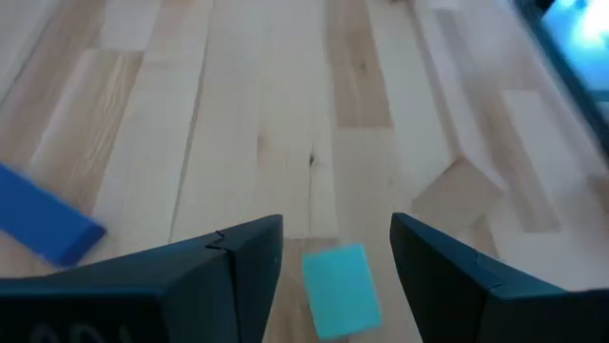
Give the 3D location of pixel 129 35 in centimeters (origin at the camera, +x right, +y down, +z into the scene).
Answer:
(-13.7, -10.7, 23.6)

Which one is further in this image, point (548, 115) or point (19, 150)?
point (548, 115)

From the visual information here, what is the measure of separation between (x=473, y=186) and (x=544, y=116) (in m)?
0.108

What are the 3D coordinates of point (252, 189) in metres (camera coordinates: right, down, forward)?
(-0.032, 0.008, 0.178)

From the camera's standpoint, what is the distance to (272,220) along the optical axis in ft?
0.326

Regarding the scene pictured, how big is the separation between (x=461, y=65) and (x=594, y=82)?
0.107 metres

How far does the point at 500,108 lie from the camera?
0.222 m

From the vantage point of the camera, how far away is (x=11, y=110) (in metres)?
0.195

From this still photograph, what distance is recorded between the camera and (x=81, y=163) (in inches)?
7.05

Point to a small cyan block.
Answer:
[340, 292]

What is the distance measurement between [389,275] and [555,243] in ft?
0.326

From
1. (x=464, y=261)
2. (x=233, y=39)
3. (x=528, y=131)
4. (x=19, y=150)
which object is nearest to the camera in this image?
(x=464, y=261)

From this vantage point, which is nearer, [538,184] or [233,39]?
[538,184]

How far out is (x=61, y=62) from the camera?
0.218m

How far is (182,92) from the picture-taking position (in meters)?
0.211

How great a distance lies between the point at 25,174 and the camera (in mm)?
173

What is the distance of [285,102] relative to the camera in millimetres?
212

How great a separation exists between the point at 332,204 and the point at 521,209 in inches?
4.46
